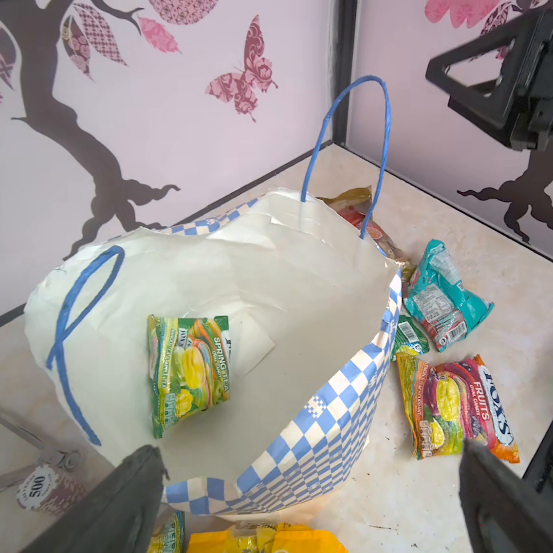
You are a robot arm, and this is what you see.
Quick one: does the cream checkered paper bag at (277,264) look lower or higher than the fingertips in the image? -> higher
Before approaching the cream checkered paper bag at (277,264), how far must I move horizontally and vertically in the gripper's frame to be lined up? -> 3.7 centimetres to the left and 9.1 centimetres down
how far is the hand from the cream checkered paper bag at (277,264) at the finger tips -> about 34.8 centimetres
